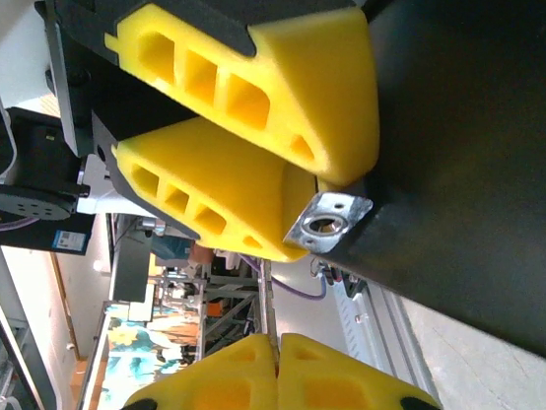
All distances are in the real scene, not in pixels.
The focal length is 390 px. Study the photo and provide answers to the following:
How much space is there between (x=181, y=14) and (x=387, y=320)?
1.310ft

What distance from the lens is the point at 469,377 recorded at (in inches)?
11.43

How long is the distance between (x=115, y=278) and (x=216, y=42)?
1.06 m

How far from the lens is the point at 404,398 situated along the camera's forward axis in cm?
6.2

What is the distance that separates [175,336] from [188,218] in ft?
12.78

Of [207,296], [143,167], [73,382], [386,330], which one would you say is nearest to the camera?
[143,167]

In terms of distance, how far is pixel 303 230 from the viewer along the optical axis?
102 millimetres

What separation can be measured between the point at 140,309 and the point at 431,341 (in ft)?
11.95

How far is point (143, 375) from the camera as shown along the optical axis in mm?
3698

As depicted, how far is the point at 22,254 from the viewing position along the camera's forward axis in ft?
13.46

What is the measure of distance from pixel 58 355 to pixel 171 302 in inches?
98.37

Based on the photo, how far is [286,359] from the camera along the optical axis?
3.00 inches

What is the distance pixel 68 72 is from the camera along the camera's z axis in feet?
0.36

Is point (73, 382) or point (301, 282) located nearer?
point (301, 282)

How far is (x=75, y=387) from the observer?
5242 mm

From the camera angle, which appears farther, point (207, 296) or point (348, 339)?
point (207, 296)

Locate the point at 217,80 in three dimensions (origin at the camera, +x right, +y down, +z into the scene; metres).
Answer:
(-0.012, -0.027, 0.083)

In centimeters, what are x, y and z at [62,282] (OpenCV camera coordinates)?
(-267.8, 98.5, 486.2)

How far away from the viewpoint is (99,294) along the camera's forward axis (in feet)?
16.22

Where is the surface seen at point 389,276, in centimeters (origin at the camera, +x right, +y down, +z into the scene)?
(2.4, 1.5, 8.1)

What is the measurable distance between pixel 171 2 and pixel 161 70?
0.056ft

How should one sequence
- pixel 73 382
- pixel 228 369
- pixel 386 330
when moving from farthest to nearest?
pixel 73 382, pixel 386 330, pixel 228 369

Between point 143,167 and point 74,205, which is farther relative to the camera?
point 74,205
